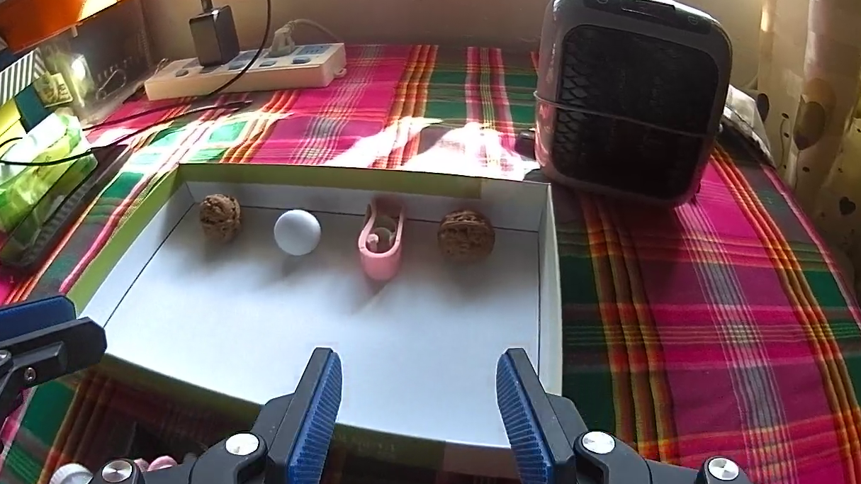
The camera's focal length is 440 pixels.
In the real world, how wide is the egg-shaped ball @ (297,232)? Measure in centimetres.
2.7 cm.
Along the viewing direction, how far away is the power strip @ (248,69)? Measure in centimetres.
41.9 cm.
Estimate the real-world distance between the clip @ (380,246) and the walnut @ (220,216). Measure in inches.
3.9 in.
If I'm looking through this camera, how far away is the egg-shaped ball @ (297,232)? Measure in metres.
0.230 m.
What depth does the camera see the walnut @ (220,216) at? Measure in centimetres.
23.6 cm.
